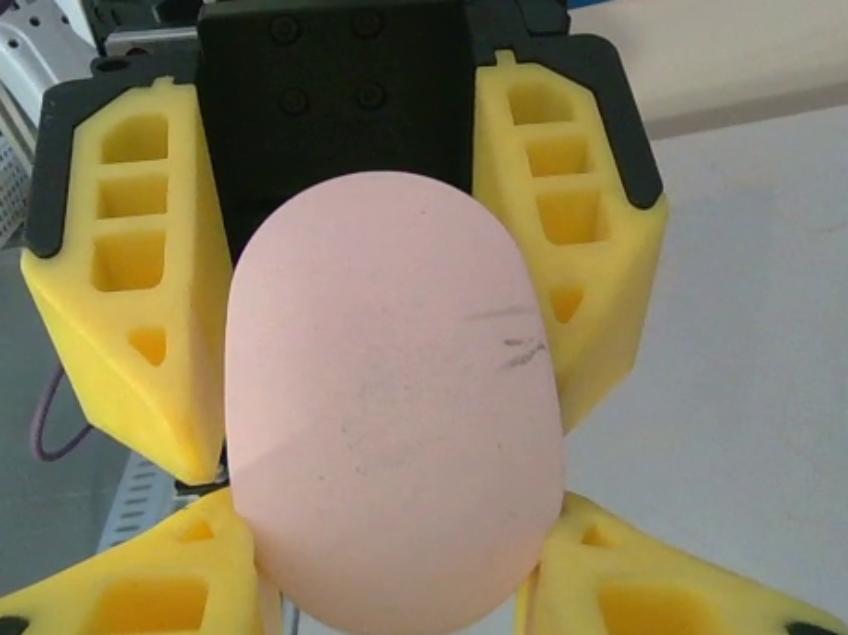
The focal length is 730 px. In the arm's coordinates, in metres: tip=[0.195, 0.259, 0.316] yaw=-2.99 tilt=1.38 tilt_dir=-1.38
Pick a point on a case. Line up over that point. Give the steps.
Case: pixel (396, 394)
Going straight down, the gripper lands at: (404, 540)
Offset right in the image ~ 0.004 m
Offset up in the image ~ 0.005 m
Image right, in the arm's axes = (cos(yaw), sin(yaw)) = (cos(-2.99), sin(-2.99)) = (-0.989, -0.151)
Image up, in the arm's axes = (-sin(yaw), cos(yaw)) = (0.151, -0.989)
Move = offset right * image right + offset up * image up = 0.004 * (-0.989, -0.151) + 0.005 * (0.151, -0.989) = (-0.003, -0.006) m
Target = tip + move = (0.195, 0.259) + (-0.003, -0.006) = (0.192, 0.253) m
Length of the move = sqrt((-0.003)**2 + (-0.006)**2) = 0.007 m
Already lined up (within 0.02 m)? 0.007 < 0.02, so yes
